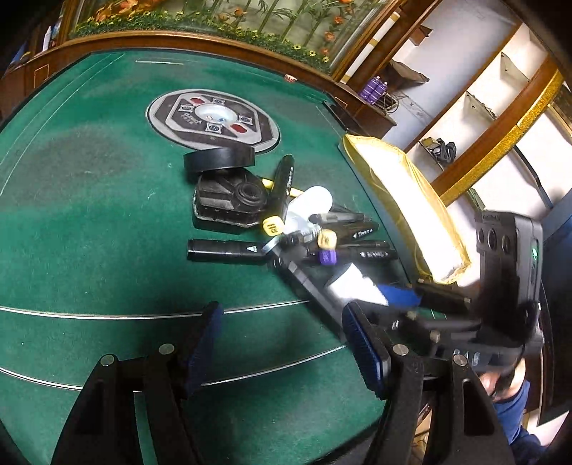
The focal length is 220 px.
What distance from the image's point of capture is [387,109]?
1.344 metres

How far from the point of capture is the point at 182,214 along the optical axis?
161 millimetres

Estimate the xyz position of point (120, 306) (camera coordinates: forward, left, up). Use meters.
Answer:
(0.106, 0.101, -0.037)

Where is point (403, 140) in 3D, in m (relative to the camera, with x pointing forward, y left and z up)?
(1.361, -0.929, 0.822)

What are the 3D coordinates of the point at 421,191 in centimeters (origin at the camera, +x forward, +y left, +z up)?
(38.7, -29.4, 11.7)

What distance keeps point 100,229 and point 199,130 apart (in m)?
0.166

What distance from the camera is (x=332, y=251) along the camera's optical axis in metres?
0.167

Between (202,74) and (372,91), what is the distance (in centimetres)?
135.5

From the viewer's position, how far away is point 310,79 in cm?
109.9

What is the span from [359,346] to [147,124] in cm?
28.9

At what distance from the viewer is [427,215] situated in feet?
1.220

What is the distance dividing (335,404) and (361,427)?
0.040 metres

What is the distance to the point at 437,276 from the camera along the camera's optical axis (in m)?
0.292

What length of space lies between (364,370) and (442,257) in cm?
36.6

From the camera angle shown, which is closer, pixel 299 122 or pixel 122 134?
pixel 122 134

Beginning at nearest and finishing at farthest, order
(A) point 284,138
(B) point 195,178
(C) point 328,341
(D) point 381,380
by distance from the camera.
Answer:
1. (D) point 381,380
2. (C) point 328,341
3. (B) point 195,178
4. (A) point 284,138

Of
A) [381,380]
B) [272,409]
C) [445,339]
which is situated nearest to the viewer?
[381,380]

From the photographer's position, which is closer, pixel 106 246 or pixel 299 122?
pixel 106 246

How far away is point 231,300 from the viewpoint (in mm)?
145

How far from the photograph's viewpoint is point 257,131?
0.273 m

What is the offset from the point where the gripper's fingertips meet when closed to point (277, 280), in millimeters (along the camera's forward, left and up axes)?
(40, 3, 8)

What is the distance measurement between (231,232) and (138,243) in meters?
0.073

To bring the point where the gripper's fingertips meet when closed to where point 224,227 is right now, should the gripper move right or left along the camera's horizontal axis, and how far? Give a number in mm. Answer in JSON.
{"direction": "left", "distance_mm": 44}

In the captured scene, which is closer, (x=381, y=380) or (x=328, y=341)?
(x=381, y=380)

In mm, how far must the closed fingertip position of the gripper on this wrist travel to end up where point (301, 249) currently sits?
50

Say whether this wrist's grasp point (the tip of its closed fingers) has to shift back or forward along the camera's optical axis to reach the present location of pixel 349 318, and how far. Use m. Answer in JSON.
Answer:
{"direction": "back", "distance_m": 0.028}

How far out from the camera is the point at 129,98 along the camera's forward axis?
0.201 meters
